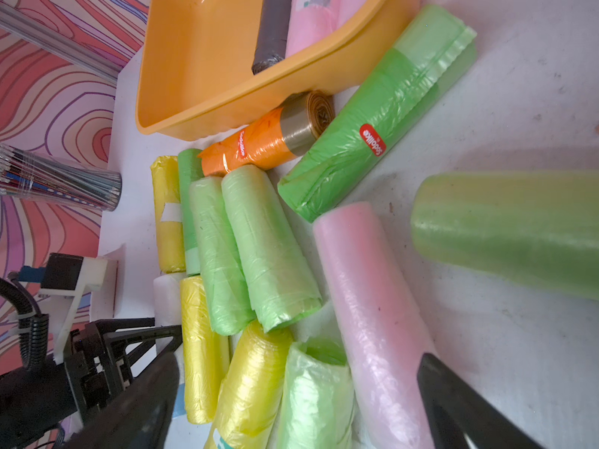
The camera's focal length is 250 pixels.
The point at (x=354, y=42) appears at a camera distance of 16 cm.
The scene depth at the point at (x=158, y=355) is 28 cm.
distance from the point at (x=347, y=124) to the point at (x=12, y=166) is roughly 57 cm
The estimated depth of the point at (x=368, y=404) from the camera is 14 cm.
